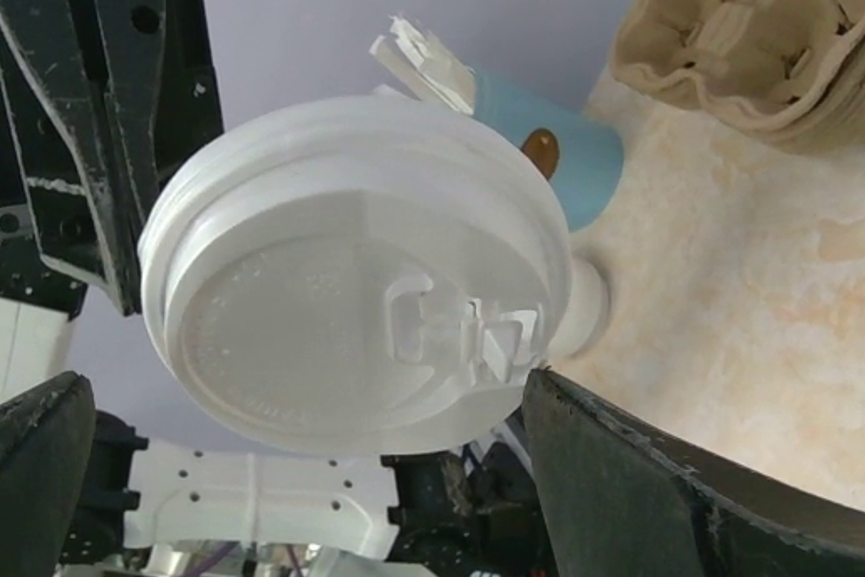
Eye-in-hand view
Question: how much further forward from the fingertips to the lid
Measure in centimetres.
Answer: 0.5

Question: From the jaws, how far left or right is the lid in centimetres? Use signs: + is right.
Answer: 0.9

